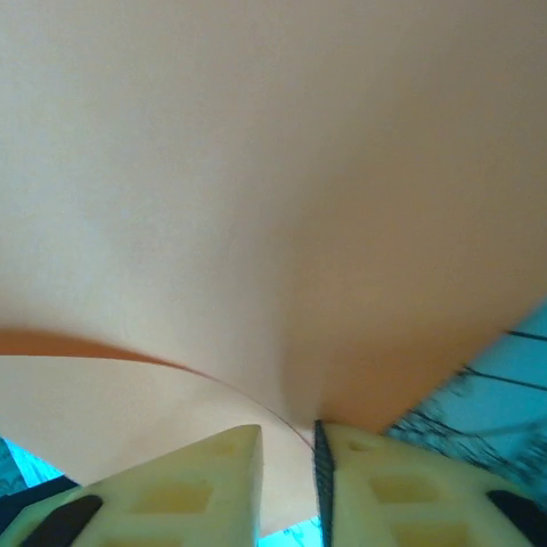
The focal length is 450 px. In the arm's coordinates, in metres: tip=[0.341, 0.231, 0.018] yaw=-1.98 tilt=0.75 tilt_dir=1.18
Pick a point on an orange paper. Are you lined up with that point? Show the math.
Orange paper: at (284, 205)
Where the gripper would land if lowered straight down: (301, 435)
Offset right in the image ≈ 0.000 m
Offset up in the image ≈ 0.052 m
Image right, in the arm's axes = (cos(yaw), sin(yaw)) = (cos(-1.98), sin(-1.98)) = (-0.398, -0.917)
Image up, in the arm's axes = (-sin(yaw), cos(yaw)) = (0.917, -0.398)
Move = offset right × image right + offset up × image up = 0.000 × (-0.398, -0.917) + 0.052 × (0.917, -0.398) = (0.048, -0.021) m
Goal = tip + move = (0.341, 0.231) + (0.048, -0.021) = (0.389, 0.210) m
Length of the move = √(0.048² + (-0.021)²) = 0.052 m
Lined up (within 0.02 m)? 0.052 ≥ 0.02, so no
